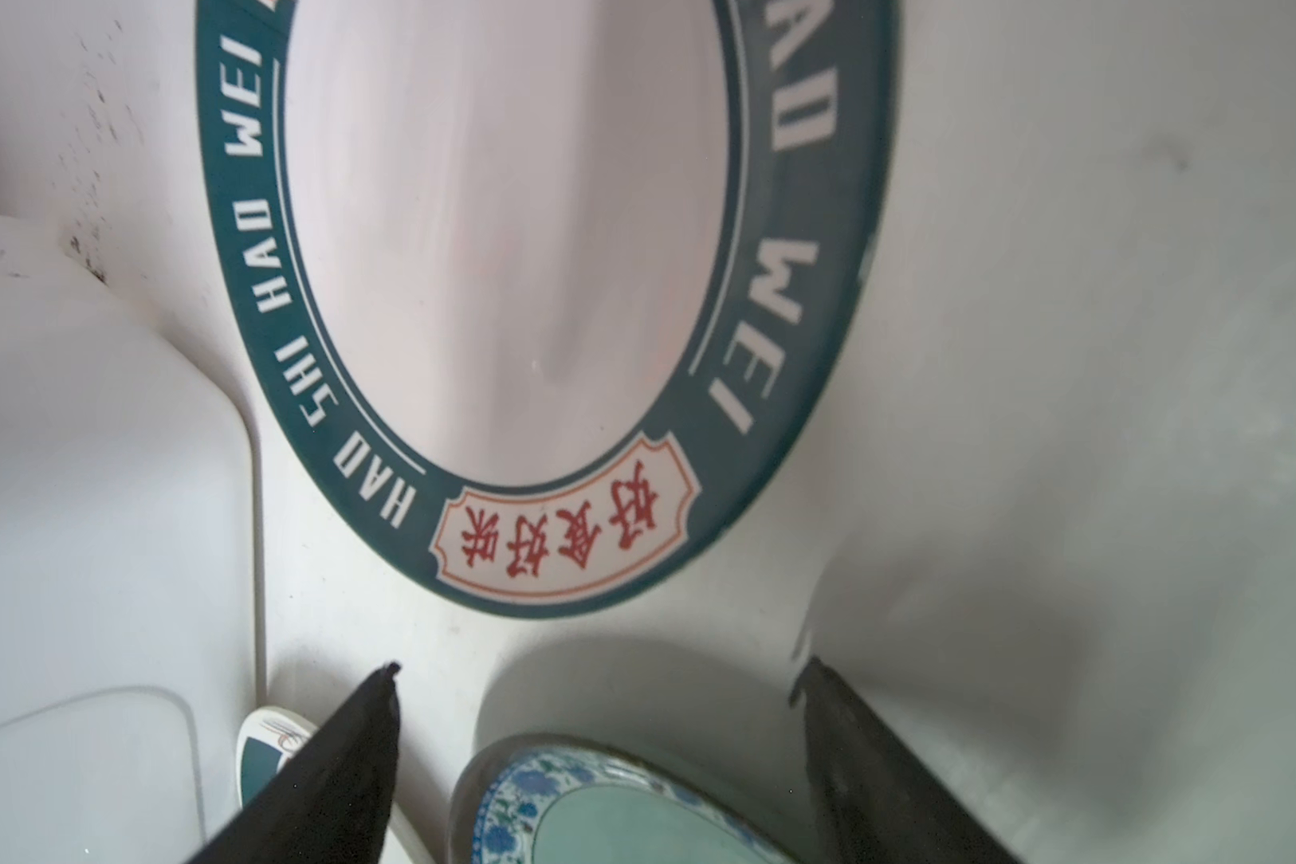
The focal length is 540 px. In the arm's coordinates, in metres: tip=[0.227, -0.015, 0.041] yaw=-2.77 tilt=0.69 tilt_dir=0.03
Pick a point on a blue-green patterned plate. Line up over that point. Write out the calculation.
Blue-green patterned plate: pixel (637, 821)
Where the gripper would land: (678, 609)
Gap right in the picture: about -0.005 m
Gap up in the picture: about -0.053 m
Picture right, in the arm's axes = (cos(yaw), sin(yaw)) = (cos(-2.77), sin(-2.77)) = (-0.932, -0.363)
Picture up, in the arm's axes = (-sin(yaw), cos(yaw)) = (0.363, -0.932)
Move = gap right * picture right + gap up * picture up = -0.005 * (-0.932, -0.363) + (-0.053) * (0.363, -0.932) = (-0.015, 0.051) m
Target = tip + move = (0.227, -0.015) + (-0.015, 0.051) = (0.212, 0.036) m
Length of the move = sqrt((-0.015)^2 + 0.051^2) = 0.053 m
Lined up to begin with (within 0.02 m)? 0.053 >= 0.02, so no
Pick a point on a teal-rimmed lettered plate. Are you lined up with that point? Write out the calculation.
Teal-rimmed lettered plate: pixel (504, 191)
Where the gripper would land: (678, 609)
Gap right in the picture: about -0.043 m
Gap up in the picture: about 0.082 m
Picture right, in the arm's axes = (cos(yaw), sin(yaw)) = (cos(-2.77), sin(-2.77)) = (-0.932, -0.363)
Picture up, in the arm's axes = (-sin(yaw), cos(yaw)) = (0.363, -0.932)
Move = gap right * picture right + gap up * picture up = -0.043 * (-0.932, -0.363) + 0.082 * (0.363, -0.932) = (0.070, -0.061) m
Target = tip + move = (0.227, -0.015) + (0.070, -0.061) = (0.297, -0.076) m
Length of the move = sqrt(0.070^2 + (-0.061)^2) = 0.093 m
Lined up (within 0.02 m)? 0.093 >= 0.02, so no
